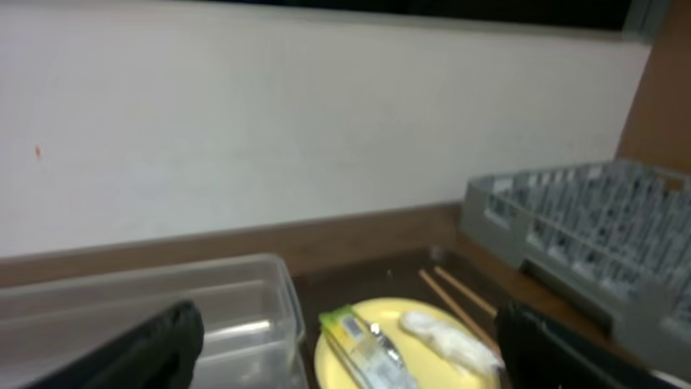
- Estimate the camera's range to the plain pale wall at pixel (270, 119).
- About 58.3 cm
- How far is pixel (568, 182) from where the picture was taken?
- About 76.3 cm
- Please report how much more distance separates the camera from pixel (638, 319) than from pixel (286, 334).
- About 10.3 cm
